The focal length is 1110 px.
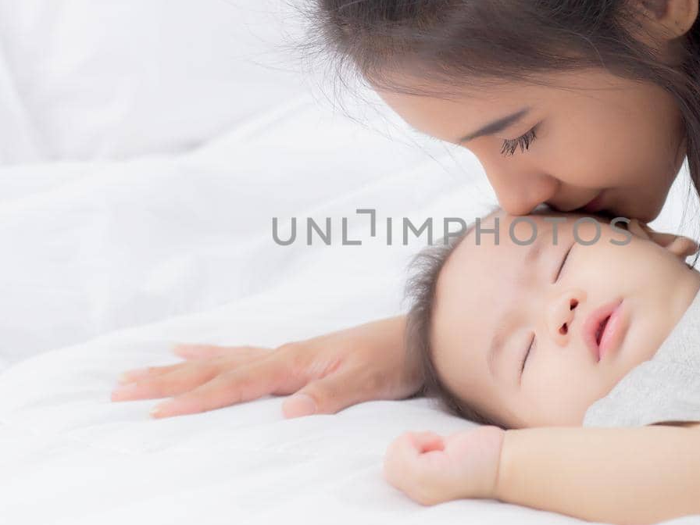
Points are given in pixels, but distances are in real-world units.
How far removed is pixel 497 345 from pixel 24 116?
118 centimetres

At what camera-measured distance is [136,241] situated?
1.52 metres

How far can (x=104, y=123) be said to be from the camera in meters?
2.00

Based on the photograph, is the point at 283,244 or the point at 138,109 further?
the point at 138,109

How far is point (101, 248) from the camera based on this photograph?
1492mm

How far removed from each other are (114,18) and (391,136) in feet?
1.87

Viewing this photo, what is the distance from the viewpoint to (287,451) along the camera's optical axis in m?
0.95

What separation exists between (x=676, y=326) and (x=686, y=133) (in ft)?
0.84

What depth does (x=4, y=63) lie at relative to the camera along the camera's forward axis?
1967 millimetres

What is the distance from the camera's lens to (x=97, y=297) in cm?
142

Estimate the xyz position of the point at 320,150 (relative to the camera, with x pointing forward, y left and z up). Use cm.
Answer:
(184, 5, 19)

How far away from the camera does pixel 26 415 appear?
1.08 m

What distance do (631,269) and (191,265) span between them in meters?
0.66

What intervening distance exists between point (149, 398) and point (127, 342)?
149 mm

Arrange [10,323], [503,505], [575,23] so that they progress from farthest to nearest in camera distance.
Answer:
[10,323] → [575,23] → [503,505]

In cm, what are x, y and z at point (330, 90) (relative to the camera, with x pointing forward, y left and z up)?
(209, 4, 32)

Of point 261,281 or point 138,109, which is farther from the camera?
point 138,109

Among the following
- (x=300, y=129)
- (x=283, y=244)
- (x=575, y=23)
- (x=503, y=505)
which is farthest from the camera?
(x=300, y=129)

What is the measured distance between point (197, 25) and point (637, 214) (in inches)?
44.8

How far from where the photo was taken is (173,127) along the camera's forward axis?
203 centimetres

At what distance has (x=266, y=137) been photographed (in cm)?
201

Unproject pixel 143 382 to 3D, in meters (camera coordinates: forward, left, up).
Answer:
(1.14, 0.21, -0.12)

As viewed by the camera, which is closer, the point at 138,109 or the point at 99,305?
the point at 99,305
